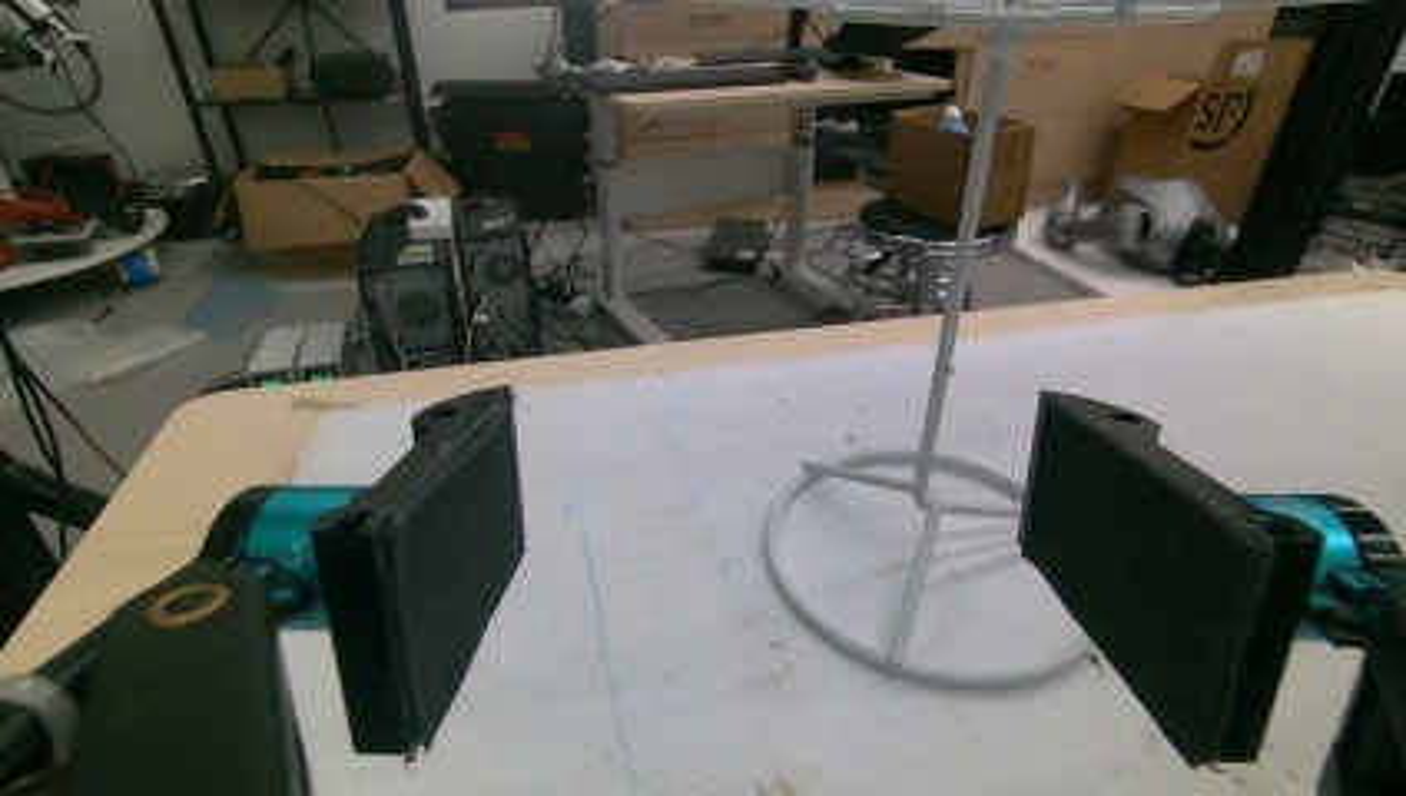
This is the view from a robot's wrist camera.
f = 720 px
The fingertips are 14.9 cm off the tabletop.
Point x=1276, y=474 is 0.0 cm above the tabletop.
